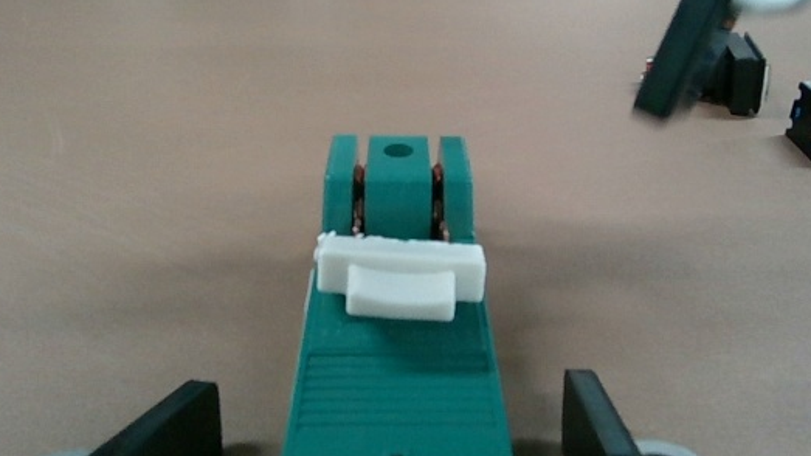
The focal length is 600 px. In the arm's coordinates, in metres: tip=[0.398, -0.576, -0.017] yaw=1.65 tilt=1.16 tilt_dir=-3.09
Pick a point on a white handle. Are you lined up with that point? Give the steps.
White handle: at (400, 275)
Spot straight below the gripper: (390, 404)
Gap right in the image ≈ 0.003 m
Gap up in the image ≈ -0.009 m, after correcting for the viewing angle (in raw pixels, the point is above the landing spot)
Image right, in the arm's axes = (cos(yaw), sin(yaw)) = (cos(1.65), sin(1.65)) = (-0.079, 0.997)
Image up, in the arm's axes = (-sin(yaw), cos(yaw)) = (-0.997, -0.079)
Move = gap right * image right + gap up * image up = 0.003 * (-0.079, 0.997) + (-0.009) * (-0.997, -0.079) = (0.009, 0.004) m
Target = tip + move = (0.398, -0.576) + (0.009, 0.004) = (0.407, -0.572) m
Length of the move = sqrt(0.009^2 + 0.004^2) = 0.010 m
Lined up (within 0.02 m)? 0.010 < 0.02, so yes
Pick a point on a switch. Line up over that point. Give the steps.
Switch: at (397, 380)
Spot straight below the gripper: (390, 404)
Gap right in the image ≈ 0.003 m
Gap up in the image ≈ -0.026 m, after correcting for the viewing angle (in raw pixels, the point is above the landing spot)
Image right, in the arm's axes = (cos(yaw), sin(yaw)) = (cos(1.65), sin(1.65)) = (-0.079, 0.997)
Image up, in the arm's axes = (-sin(yaw), cos(yaw)) = (-0.997, -0.079)
Move = gap right * image right + gap up * image up = 0.003 * (-0.079, 0.997) + (-0.026) * (-0.997, -0.079) = (0.026, 0.005) m
Target = tip + move = (0.398, -0.576) + (0.026, 0.005) = (0.424, -0.571) m
Length of the move = sqrt(0.026^2 + 0.005^2) = 0.026 m
Already lined up (within 0.02 m)? 0.026 >= 0.02, so no
